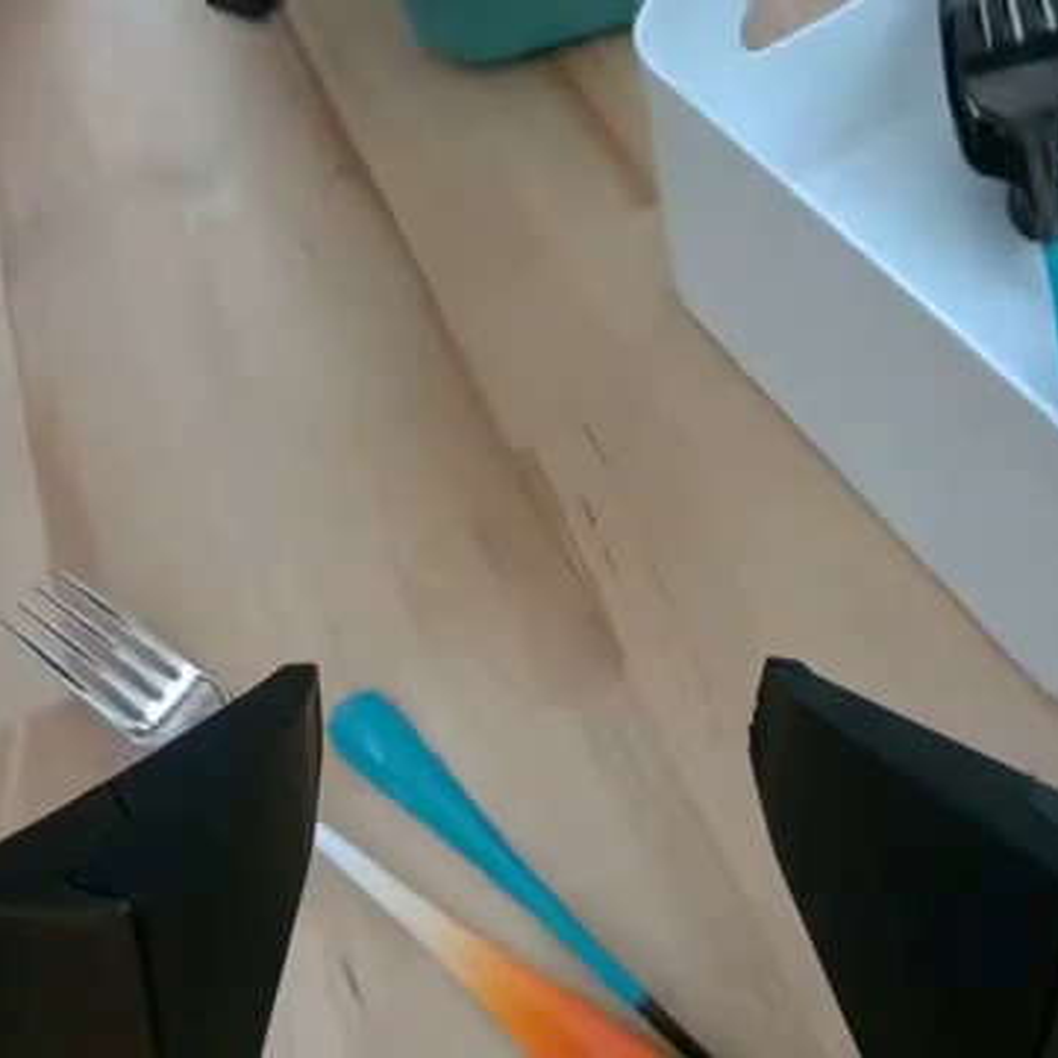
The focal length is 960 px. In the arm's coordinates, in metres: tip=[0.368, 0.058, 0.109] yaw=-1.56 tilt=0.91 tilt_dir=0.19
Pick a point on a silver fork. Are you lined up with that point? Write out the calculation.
Silver fork: pixel (154, 692)
Where the gripper would land, going straight down: (625, 888)
Error right in the image ≈ -0.119 m
Error up in the image ≈ 0.052 m
Image right, in the arm's axes = (cos(yaw), sin(yaw)) = (cos(-1.56), sin(-1.56)) = (0.011, -1.000)
Image up, in the arm's axes = (-sin(yaw), cos(yaw)) = (1.000, 0.011)
Move = error right × image right + error up × image up = -0.119 × (0.011, -1.000) + 0.052 × (1.000, 0.011) = (0.051, 0.120) m
Goal = tip + move = (0.368, 0.058) + (0.051, 0.120) = (0.419, 0.178) m
Distance to move = √(0.051² + 0.120²) = 0.130 m
Lined up (within 0.02 m)? 0.130 ≥ 0.02, so no
